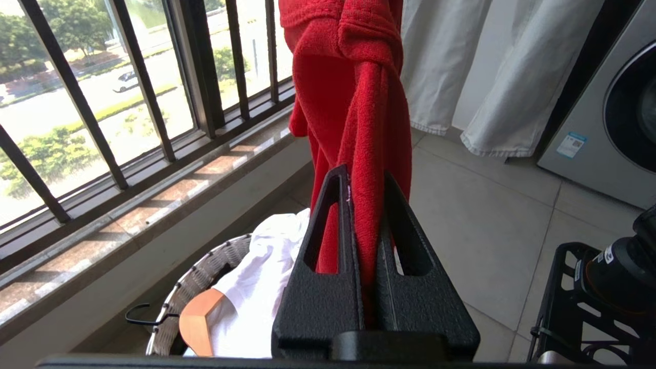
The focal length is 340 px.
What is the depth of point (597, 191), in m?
1.361
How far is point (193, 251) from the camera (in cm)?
93.9
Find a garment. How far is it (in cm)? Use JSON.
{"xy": [240, 321], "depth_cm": 57.5}
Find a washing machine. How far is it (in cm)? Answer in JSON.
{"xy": [600, 152], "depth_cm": 122.8}
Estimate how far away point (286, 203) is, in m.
1.206
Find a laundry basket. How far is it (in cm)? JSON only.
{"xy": [222, 259], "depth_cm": 66.9}
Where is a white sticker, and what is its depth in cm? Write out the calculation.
Position in the image: (572, 142)
Edges: (564, 155), (578, 134)
Span in the image = √((578 - 564)² + (155 - 134)²) = 25 px
Actual span ≈ 9.2 cm
Depth = focal length × actual span / span in the image = 340 × 9.2 / 25 = 125.1 cm
